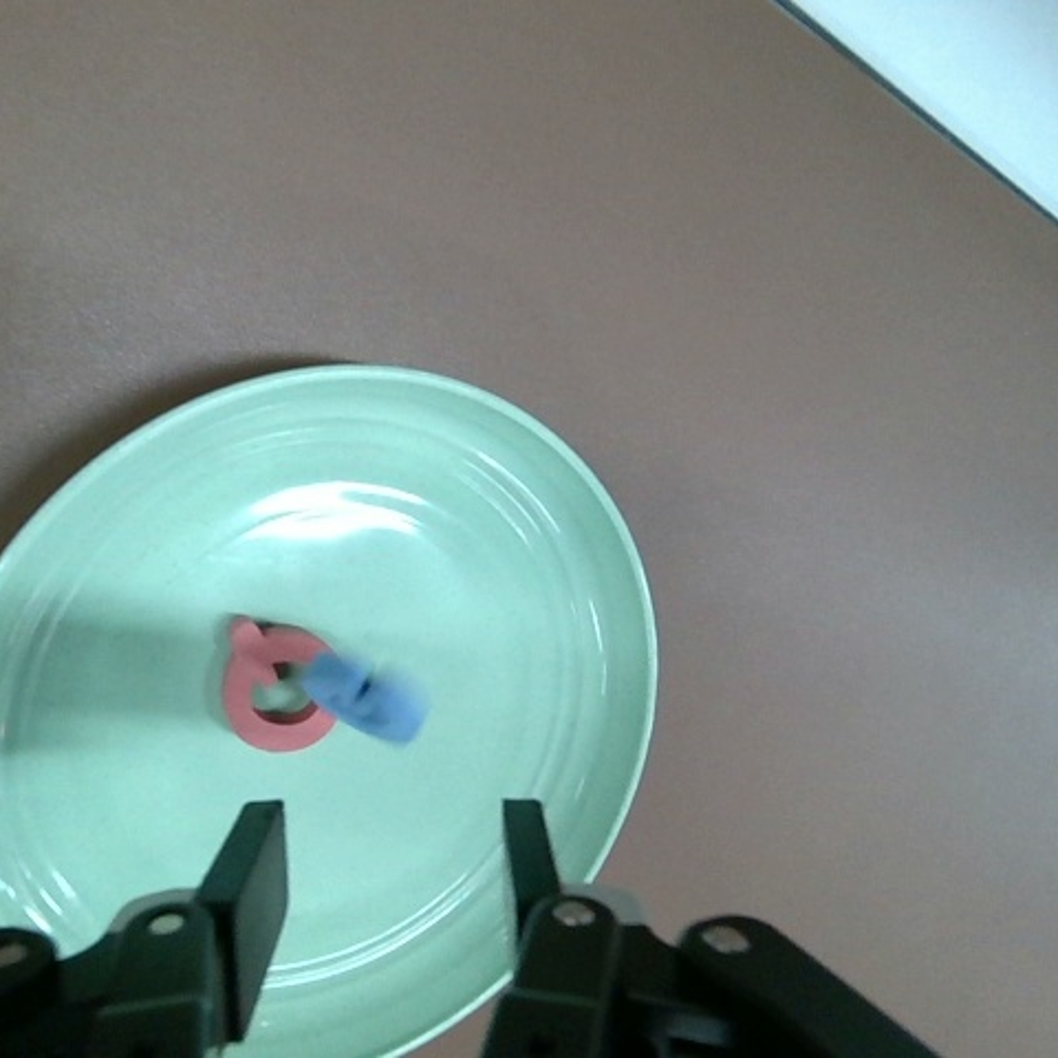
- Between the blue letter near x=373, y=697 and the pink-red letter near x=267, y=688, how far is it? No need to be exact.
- roughly 30 millimetres
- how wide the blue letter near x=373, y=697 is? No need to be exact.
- roughly 14 millimetres
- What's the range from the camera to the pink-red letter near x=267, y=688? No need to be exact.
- roughly 225 millimetres
